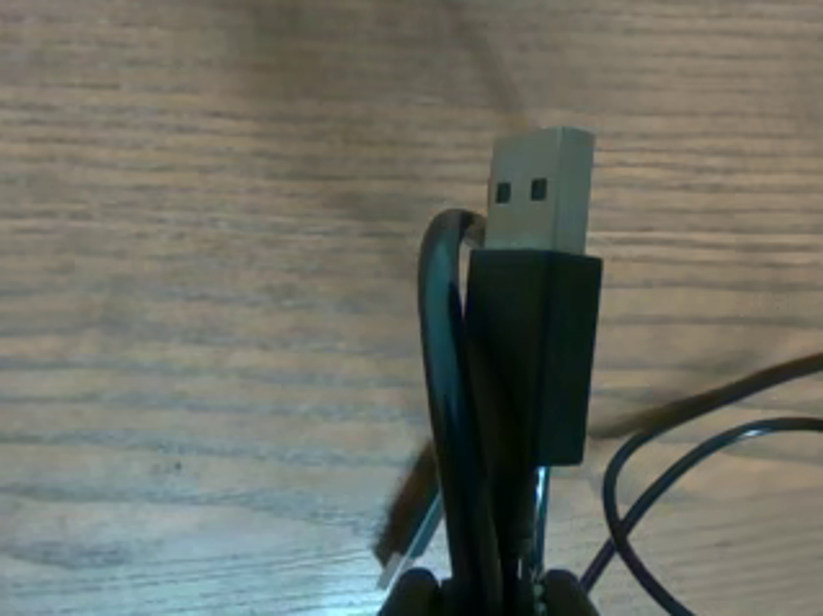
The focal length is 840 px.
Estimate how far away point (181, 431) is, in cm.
25.0
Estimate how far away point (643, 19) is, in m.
0.279
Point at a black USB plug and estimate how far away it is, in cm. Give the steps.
Position in the image: (535, 279)
Edge pixels: (523, 459), (543, 130)
Span in pixels = √((543 - 523)² + (459 - 130)²) = 330 px
True span ≈ 3.5 cm
Distance from the camera = focal length × true span / span in pixels = 840 × 3.5 / 330 = 8.9 cm
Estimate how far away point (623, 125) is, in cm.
27.9
